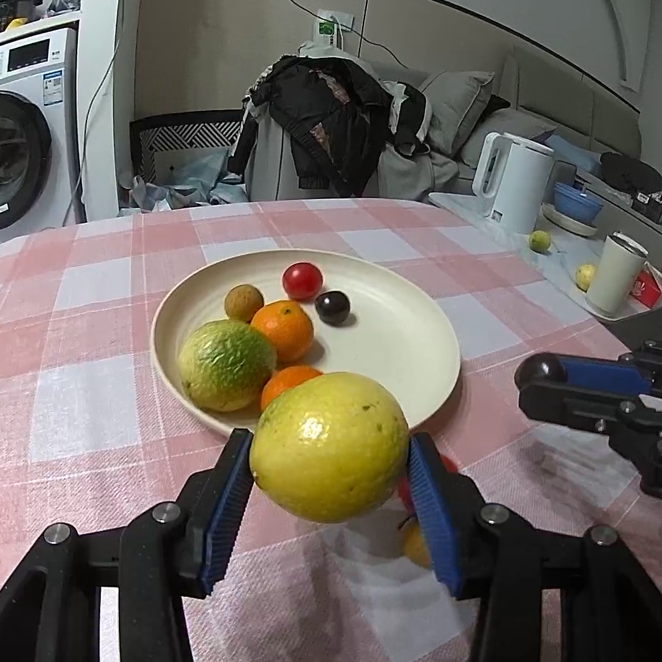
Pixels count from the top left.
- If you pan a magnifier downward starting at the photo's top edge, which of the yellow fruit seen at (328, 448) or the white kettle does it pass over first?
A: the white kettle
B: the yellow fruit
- A: the white kettle
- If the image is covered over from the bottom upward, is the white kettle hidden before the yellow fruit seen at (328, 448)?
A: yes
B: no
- B: no
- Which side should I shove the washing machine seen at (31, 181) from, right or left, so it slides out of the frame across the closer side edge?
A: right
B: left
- A: right
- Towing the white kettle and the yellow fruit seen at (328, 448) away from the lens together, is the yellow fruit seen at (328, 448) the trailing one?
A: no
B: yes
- B: yes
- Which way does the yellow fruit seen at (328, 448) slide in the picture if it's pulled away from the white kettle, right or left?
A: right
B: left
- B: left
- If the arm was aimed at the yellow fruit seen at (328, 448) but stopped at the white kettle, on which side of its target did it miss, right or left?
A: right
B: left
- A: right
